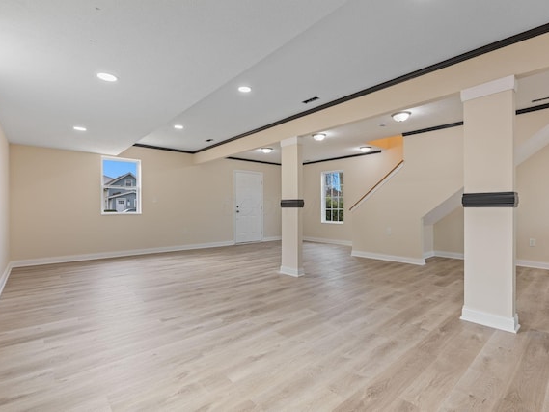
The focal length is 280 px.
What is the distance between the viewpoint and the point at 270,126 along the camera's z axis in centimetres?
509

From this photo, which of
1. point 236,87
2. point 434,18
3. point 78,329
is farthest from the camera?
point 236,87

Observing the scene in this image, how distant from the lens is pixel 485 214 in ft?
8.70

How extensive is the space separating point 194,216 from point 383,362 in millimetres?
6550

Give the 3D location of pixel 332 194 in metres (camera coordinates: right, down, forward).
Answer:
(1.86, -0.37, 8.96)

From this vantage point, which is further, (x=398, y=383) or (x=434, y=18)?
(x=434, y=18)

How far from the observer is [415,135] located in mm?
5380

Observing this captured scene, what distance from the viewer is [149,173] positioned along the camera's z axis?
703 centimetres

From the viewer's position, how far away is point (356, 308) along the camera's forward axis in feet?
10.2

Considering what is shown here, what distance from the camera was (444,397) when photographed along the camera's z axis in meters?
1.64

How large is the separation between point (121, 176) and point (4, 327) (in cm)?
458

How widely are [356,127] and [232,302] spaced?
11.9 feet

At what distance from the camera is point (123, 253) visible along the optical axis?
22.0 feet

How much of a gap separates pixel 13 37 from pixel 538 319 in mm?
5163

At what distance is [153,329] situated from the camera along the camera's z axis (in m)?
2.65

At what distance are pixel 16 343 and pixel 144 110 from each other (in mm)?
2783

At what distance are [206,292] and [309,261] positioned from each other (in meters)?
2.58

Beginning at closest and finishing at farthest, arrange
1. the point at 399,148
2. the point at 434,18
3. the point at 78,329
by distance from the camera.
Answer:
the point at 434,18 < the point at 78,329 < the point at 399,148

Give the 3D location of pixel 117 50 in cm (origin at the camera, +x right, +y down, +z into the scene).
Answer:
(-128, -127, 235)

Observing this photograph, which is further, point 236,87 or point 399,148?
point 399,148

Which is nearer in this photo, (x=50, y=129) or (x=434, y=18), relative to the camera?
(x=434, y=18)

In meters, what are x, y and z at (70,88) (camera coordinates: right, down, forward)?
(-2.16, -1.25, 3.07)

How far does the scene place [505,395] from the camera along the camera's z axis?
5.41ft
